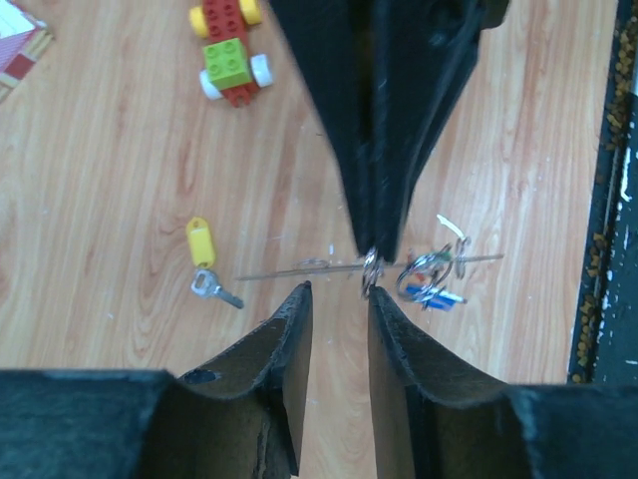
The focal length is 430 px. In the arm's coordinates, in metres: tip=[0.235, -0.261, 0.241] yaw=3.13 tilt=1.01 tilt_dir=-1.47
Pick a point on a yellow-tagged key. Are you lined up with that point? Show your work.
Yellow-tagged key: pixel (199, 239)
Where the gripper would land if lowered vertically: (383, 292)
Offset right in the image ≈ -0.168 m
Offset up in the image ≈ 0.047 m
Image right, in the arm's axes = (cos(yaw), sin(yaw)) = (cos(3.13), sin(3.13)) = (-1.000, 0.012)
Image up, in the arm's axes = (-sin(yaw), cos(yaw)) = (-0.012, -1.000)
Move = offset right × image right + offset up × image up = -0.168 × (-1.000, 0.012) + 0.047 × (-0.012, -1.000) = (0.167, -0.049) m
Target = tip + move = (0.235, -0.261) + (0.167, -0.049) = (0.402, -0.310) m
Distance to move = √(0.167² + (-0.049)²) = 0.174 m
Lined up (within 0.02 m)? 0.174 ≥ 0.02, so no
